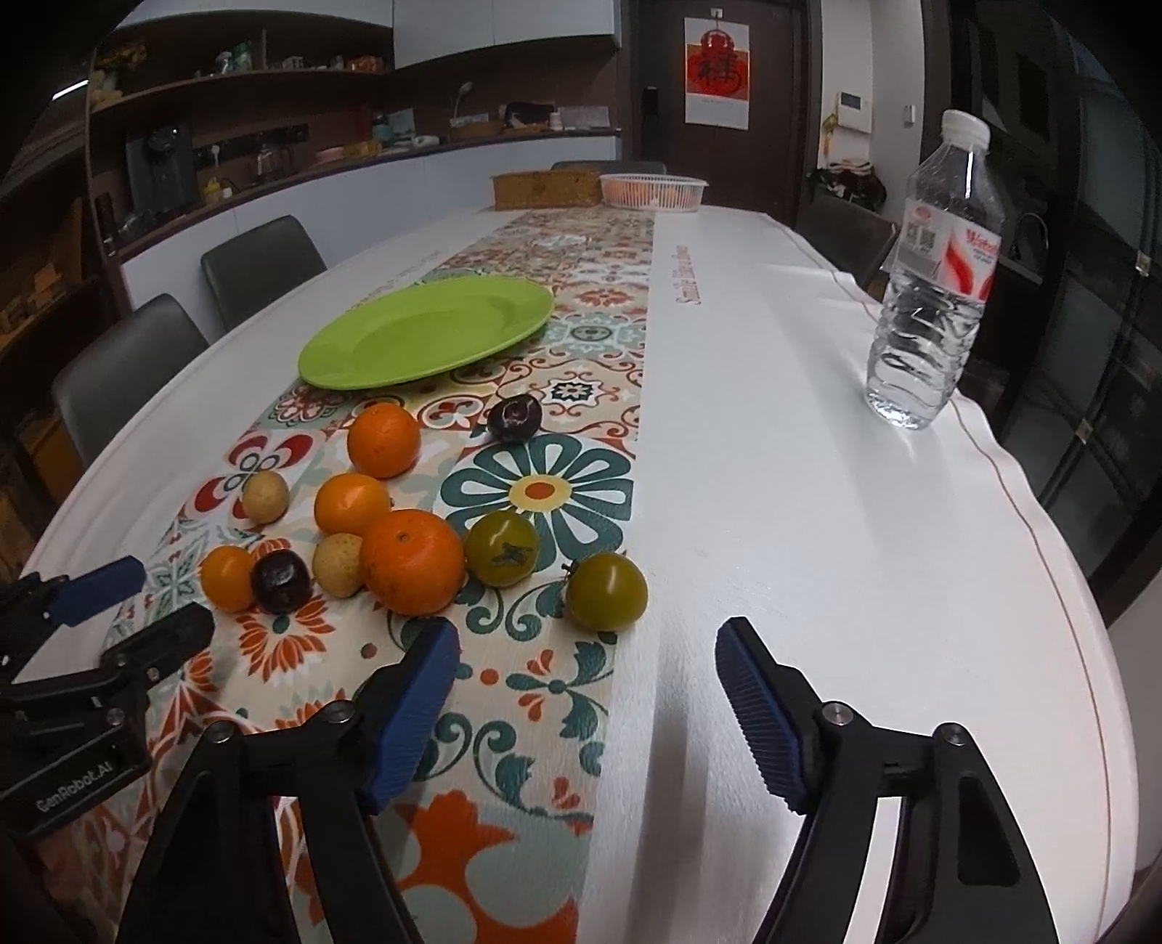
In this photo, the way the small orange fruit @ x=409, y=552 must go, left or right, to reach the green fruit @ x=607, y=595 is right.
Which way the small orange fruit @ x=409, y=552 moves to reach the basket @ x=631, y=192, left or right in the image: right.
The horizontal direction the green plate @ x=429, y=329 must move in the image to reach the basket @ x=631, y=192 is right.
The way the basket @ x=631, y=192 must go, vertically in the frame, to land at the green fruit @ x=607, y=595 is down.
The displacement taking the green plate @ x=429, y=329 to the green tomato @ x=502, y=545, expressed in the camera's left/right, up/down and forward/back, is 10.5 cm to the right, 16.3 cm down and 18.9 cm back.
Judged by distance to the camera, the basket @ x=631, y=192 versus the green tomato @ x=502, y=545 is farther.
